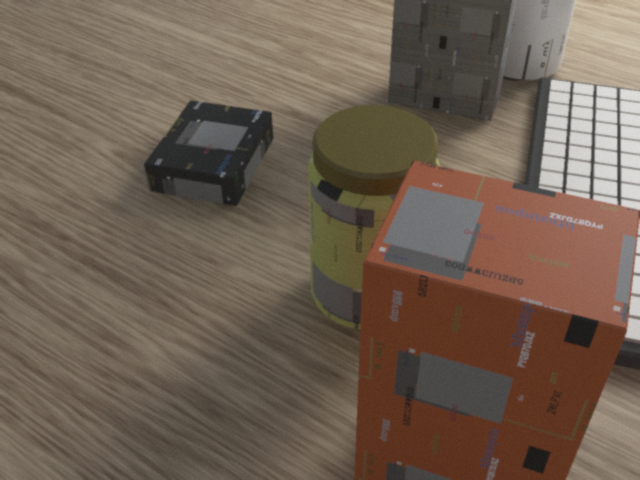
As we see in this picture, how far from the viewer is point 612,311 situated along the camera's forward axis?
0.254 meters

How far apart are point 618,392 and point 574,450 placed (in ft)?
0.489

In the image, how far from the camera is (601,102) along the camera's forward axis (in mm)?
622

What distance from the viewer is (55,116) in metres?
0.645

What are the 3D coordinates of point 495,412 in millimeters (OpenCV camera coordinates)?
(71, 69, 302)

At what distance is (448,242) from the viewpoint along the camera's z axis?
28.0 centimetres

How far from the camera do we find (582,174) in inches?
21.71

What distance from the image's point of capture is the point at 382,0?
803 millimetres

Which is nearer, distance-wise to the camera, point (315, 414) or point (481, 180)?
point (481, 180)

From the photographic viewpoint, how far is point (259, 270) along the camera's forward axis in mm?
506

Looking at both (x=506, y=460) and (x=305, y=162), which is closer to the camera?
(x=506, y=460)

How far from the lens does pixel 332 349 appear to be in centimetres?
45.5

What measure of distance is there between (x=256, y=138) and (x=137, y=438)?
25.1 cm

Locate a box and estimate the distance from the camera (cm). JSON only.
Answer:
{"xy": [210, 152], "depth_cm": 55.8}

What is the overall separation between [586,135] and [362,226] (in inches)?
10.77

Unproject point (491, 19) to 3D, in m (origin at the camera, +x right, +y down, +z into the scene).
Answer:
(0.131, -0.169, 0.574)

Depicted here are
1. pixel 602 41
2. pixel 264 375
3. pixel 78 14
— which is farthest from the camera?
pixel 78 14

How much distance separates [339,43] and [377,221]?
1.256 feet
